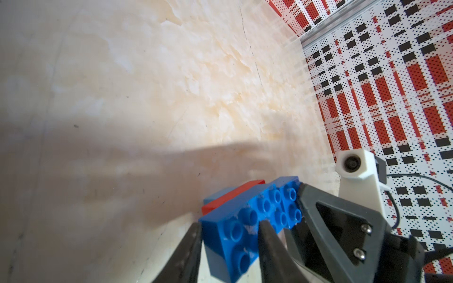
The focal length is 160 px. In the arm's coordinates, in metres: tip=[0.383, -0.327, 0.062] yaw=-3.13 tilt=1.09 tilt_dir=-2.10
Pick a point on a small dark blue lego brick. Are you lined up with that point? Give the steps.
Small dark blue lego brick: at (230, 223)
Going straight down, the gripper lands at: (229, 229)
Offset right in the picture ≈ -0.008 m
Offset up in the picture ≈ 0.004 m
Picture right, in the arm's axes = (cos(yaw), sin(yaw)) = (cos(-3.13), sin(-3.13)) = (-1.000, -0.012)
Picture up, in the arm's axes = (-sin(yaw), cos(yaw)) = (0.012, -1.000)
Move = offset right · picture right + offset up · picture up = -0.008 · (-1.000, -0.012) + 0.004 · (0.012, -1.000) = (0.008, -0.004) m
Goal = tip + move = (0.383, -0.327) + (0.008, -0.004) = (0.391, -0.331) m
Distance to move = √(0.008² + (-0.004)²) = 0.009 m
Lined up (within 0.02 m)? 0.009 < 0.02, so yes
